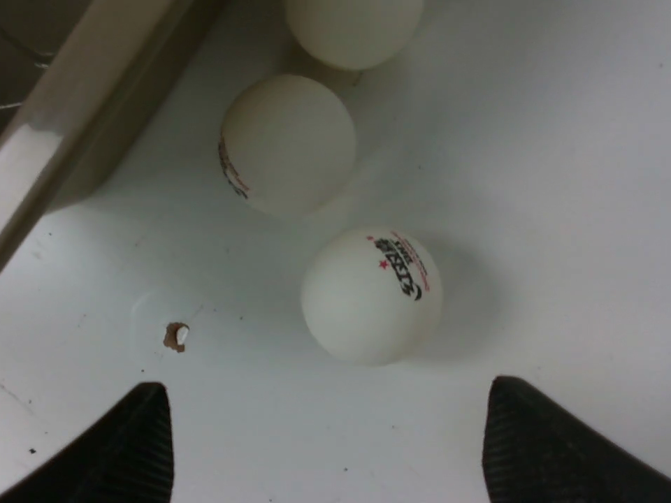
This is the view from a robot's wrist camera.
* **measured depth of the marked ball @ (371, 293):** 161mm.
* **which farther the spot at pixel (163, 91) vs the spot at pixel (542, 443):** The spot at pixel (163, 91).
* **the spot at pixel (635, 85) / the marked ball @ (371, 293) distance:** 104mm.
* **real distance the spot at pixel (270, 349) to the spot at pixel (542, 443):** 119mm.
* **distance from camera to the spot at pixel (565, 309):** 194mm.
